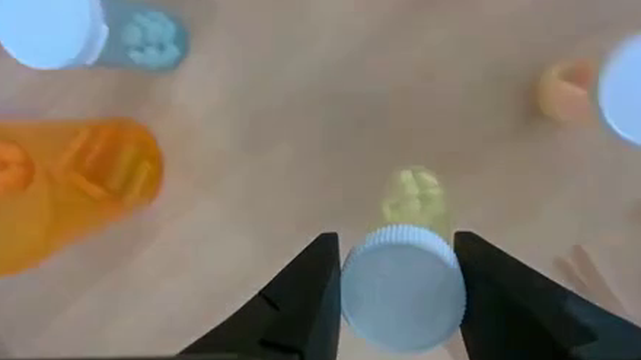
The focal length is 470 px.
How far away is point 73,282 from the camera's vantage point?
21.2cm

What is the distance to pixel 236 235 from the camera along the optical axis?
0.646ft

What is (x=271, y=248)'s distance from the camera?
19.6 centimetres

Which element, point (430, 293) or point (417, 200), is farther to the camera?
point (417, 200)

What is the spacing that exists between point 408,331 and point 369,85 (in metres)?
0.107

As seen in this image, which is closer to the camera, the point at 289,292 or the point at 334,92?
the point at 289,292

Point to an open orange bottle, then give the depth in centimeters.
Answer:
[0,196], 13.6 centimeters

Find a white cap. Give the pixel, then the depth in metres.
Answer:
(401,289), 0.093 metres

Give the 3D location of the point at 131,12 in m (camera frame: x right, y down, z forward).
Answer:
(-0.059, -0.052, 0.153)

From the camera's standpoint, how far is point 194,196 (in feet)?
0.645

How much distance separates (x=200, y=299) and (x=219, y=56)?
10.0 centimetres

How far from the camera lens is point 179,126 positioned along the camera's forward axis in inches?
7.56

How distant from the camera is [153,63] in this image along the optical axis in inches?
6.86

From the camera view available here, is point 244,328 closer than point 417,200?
Yes

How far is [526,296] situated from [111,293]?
0.186 m

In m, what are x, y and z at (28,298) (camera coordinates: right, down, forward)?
(-0.126, 0.051, 0.217)

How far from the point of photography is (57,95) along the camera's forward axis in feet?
0.650

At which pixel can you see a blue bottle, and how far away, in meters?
(45, 13), 0.127 meters

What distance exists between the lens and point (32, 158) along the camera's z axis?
0.443 ft

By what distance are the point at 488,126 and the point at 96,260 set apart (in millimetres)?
170
